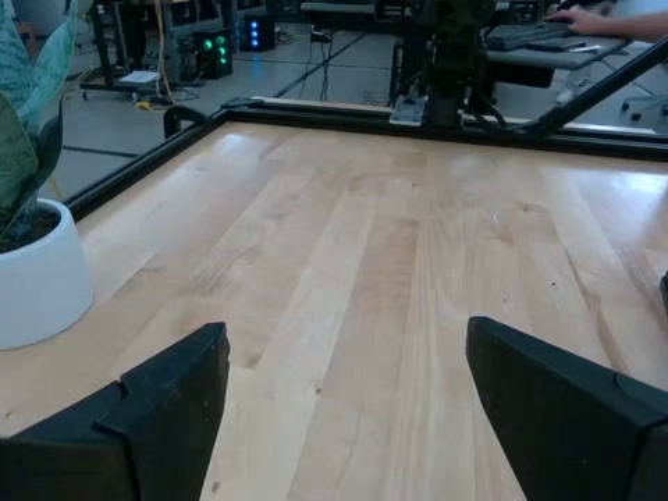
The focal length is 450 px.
How much farther from the viewer is the spot at x=496, y=212 than the spot at x=71, y=297? (Unit: cm)
19.2 cm farther.

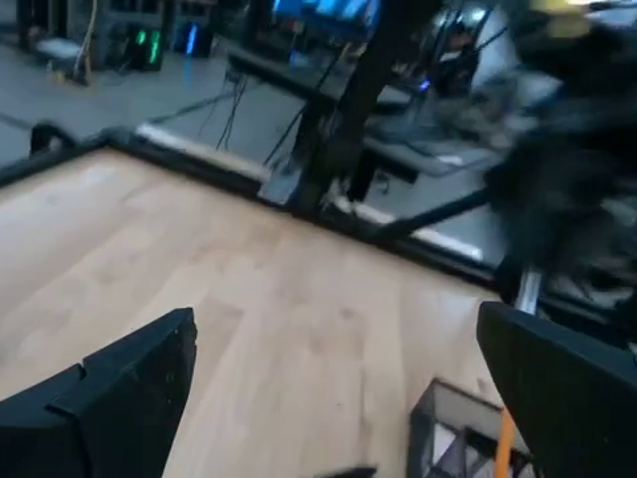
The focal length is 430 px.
How much farther from the viewer is the spot at x=183, y=88 than the spot at x=40, y=49? (Unit: cm)
95.1 cm farther.

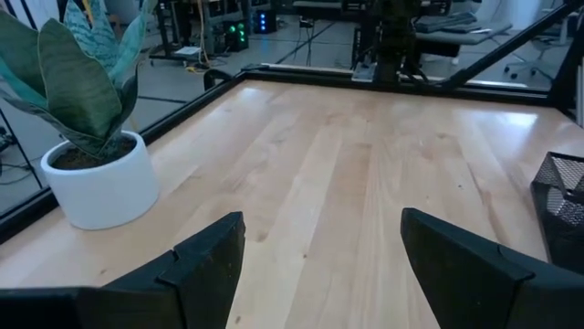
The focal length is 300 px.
How much farther from the viewer is the spot at x=327, y=270 than the spot at x=412, y=225? (Unit: cm)
17.4 cm farther.

